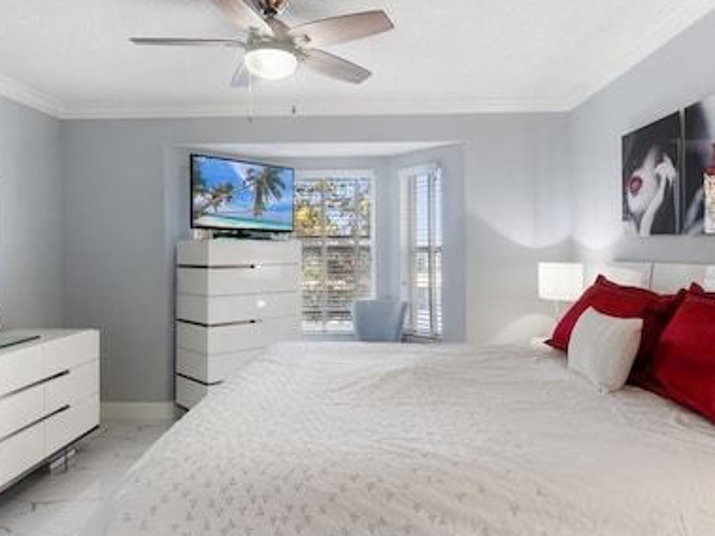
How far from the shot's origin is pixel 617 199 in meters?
3.20

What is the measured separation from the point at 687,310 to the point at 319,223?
3644 millimetres

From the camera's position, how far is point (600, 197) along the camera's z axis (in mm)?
3439

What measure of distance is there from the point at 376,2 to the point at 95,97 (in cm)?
258

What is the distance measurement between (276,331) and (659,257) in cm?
290

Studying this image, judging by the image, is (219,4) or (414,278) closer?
(219,4)

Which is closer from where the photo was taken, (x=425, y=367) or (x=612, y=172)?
(x=425, y=367)

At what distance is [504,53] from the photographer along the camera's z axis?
3.13 meters

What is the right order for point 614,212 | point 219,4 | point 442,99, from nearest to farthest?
point 219,4, point 614,212, point 442,99

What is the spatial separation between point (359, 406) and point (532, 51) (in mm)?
2389

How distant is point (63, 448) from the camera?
127 inches

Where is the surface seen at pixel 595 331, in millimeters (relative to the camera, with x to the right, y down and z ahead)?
(997, 264, 2181)

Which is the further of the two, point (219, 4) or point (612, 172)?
point (612, 172)

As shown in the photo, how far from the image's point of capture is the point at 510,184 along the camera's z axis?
4097mm

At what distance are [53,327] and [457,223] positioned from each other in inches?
130

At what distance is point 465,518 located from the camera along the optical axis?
4.10ft

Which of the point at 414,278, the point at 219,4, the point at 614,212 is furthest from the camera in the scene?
the point at 414,278

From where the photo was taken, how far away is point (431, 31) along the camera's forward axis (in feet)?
9.18

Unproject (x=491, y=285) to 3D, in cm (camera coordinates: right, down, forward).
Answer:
(105, 14, 410)

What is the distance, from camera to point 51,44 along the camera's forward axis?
301cm

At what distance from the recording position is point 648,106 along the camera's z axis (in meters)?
2.85

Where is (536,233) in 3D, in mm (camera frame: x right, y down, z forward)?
(1402, -273, 4073)

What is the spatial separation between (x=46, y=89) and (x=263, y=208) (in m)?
1.83
